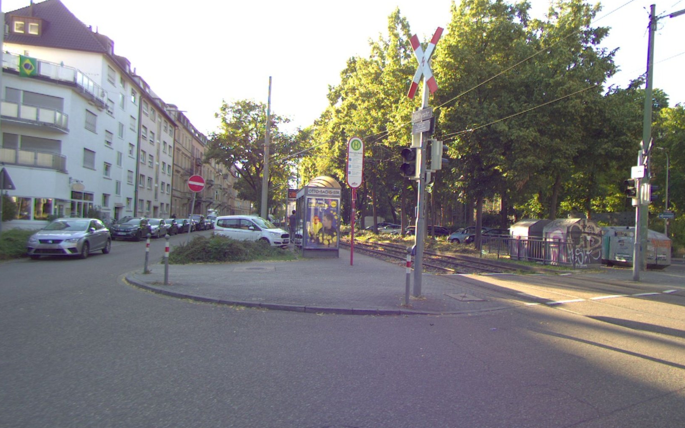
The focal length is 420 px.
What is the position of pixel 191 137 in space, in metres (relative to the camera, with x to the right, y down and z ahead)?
(-27.95, -13.51, 76.91)

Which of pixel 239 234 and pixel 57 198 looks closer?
pixel 239 234

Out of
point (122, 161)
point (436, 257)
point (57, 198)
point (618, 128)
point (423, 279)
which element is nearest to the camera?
point (423, 279)

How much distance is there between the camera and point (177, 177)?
67.0 metres

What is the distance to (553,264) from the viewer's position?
50.5 ft

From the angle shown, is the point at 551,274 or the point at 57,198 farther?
the point at 57,198

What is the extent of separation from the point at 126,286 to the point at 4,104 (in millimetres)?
26877

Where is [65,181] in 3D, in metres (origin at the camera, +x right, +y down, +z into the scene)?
(-20.32, -2.30, 30.52)

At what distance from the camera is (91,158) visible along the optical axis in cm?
3504

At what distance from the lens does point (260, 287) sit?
8.21m

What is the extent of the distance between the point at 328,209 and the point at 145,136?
42302 mm

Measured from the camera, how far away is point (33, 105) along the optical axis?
2783 centimetres

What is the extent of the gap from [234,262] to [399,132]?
45.3 ft

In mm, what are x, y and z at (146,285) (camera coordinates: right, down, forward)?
(-3827, 1342, 8095)

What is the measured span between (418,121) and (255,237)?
12.5 m

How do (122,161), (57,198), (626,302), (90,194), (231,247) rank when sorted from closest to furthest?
(626,302) → (231,247) → (57,198) → (90,194) → (122,161)

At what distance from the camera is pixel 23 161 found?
1125 inches

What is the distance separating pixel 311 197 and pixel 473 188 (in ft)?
37.2

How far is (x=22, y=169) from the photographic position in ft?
90.0

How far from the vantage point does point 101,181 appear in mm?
37172

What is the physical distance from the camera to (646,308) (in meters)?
7.62

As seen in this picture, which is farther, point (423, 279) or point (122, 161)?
point (122, 161)

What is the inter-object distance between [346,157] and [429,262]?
17.1 ft
